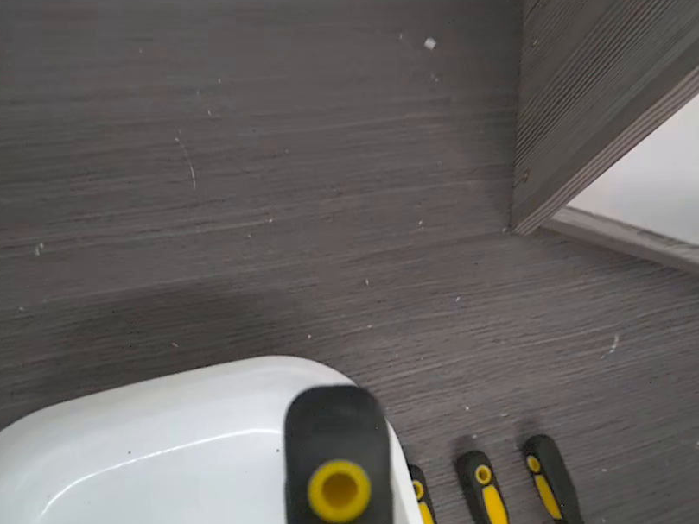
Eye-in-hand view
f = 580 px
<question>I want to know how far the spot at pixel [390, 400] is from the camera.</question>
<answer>Roughly 29.5 cm</answer>
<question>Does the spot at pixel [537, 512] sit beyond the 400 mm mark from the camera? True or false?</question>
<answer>False</answer>
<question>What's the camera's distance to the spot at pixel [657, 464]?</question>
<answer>Roughly 32.7 cm</answer>
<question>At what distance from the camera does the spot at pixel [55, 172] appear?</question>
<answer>Roughly 29.1 cm</answer>
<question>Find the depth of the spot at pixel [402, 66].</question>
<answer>Roughly 38.4 cm</answer>
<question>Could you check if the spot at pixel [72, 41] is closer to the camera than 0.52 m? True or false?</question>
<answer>True</answer>
